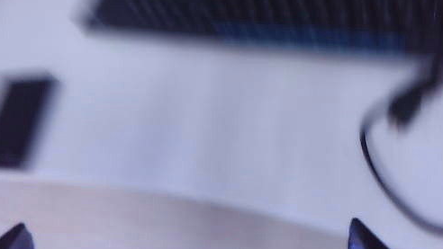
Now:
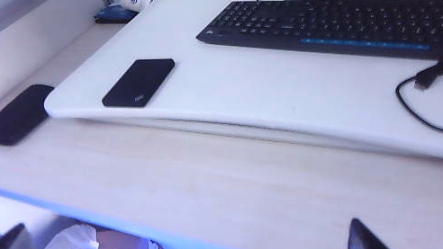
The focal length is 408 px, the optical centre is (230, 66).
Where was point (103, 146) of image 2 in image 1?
out of view
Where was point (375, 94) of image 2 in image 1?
[331, 142]
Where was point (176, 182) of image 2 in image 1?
out of view
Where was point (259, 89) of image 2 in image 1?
[172, 130]
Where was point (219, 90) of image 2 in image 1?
[118, 133]
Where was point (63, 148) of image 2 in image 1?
out of view
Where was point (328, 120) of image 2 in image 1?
[269, 198]
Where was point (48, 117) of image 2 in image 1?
out of view
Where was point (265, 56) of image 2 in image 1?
[175, 59]
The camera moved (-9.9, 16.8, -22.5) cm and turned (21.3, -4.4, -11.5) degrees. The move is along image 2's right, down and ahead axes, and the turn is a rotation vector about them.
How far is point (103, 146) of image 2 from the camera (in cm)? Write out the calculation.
In image 1: out of view, so can't triangulate
Depth by eye: about 67.9 cm
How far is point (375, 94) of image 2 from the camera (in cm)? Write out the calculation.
In image 1: (331, 142)
Lens distortion: small
Without the rotation = (331, 142) rotated by (-21.3, 4.4, 11.5) degrees = (348, 350)
Disparity in y = 350 - 94 = 256 px
Pixels from centre = 350 - 66 = 284 px
Depth = (focal length * move down - pixels from centre * move ahead) / disparity = (408 * 16.8 - 284 * (-22.5)) / 256 = (6854.4 - (-6390)) / 256 = 13244.4 / 256 = 51.7 cm
